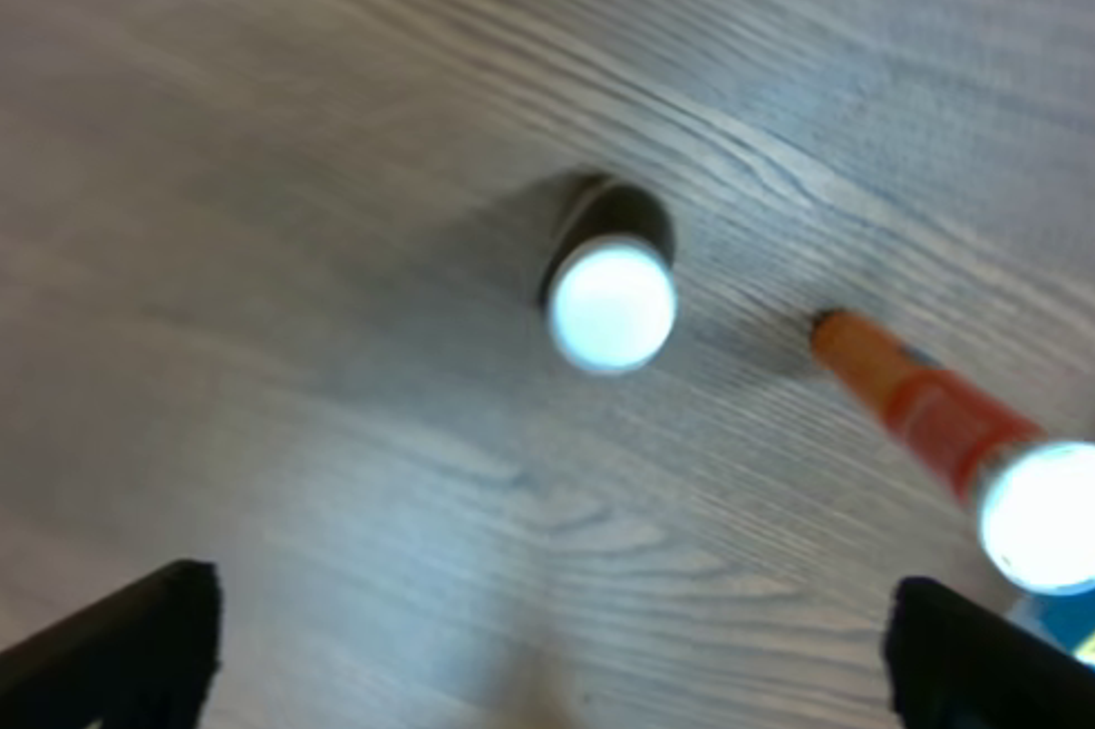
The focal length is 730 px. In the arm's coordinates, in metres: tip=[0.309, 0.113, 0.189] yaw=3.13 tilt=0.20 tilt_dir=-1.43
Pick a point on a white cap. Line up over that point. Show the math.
White cap: at (609, 308)
Where the gripper would land: (565, 303)
Error right in the picture ≈ 0.012 m
Error up in the picture ≈ 0.022 m
Picture right, in the arm's axes = (cos(yaw), sin(yaw)) = (cos(3.13), sin(3.13)) = (-1.000, 0.012)
Picture up, in the arm's axes = (-sin(yaw), cos(yaw)) = (-0.012, -1.000)
Move = error right × picture right + error up × picture up = 0.012 × (-1.000, 0.012) + 0.022 × (-0.012, -1.000) = (-0.012, -0.022) m
New position = tip + move = (0.309, 0.113) + (-0.012, -0.022) = (0.297, 0.091) m
Distance to move = √((-0.012)² + (-0.022)²) = 0.025 m
Lined up before the move (within 0.02 m)? 0.025 ≥ 0.02, so no
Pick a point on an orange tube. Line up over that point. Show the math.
Orange tube: at (942, 418)
Where the gripper would land: (565, 303)
Error right in the picture ≈ 0.101 m
Error up in the picture ≈ -0.009 m
Picture right, in the arm's axes = (cos(yaw), sin(yaw)) = (cos(3.13), sin(3.13)) = (-1.000, 0.012)
Picture up, in the arm's axes = (-sin(yaw), cos(yaw)) = (-0.012, -1.000)
Move = error right × picture right + error up × picture up = 0.101 × (-1.000, 0.012) + (-0.009) × (-0.012, -1.000) = (-0.101, 0.010) m
New position = tip + move = (0.309, 0.113) + (-0.101, 0.010) = (0.208, 0.123) m
Distance to move = √((-0.101)² + 0.010²) = 0.101 m
Lined up before the move (within 0.02 m)? 0.101 ≥ 0.02, so no
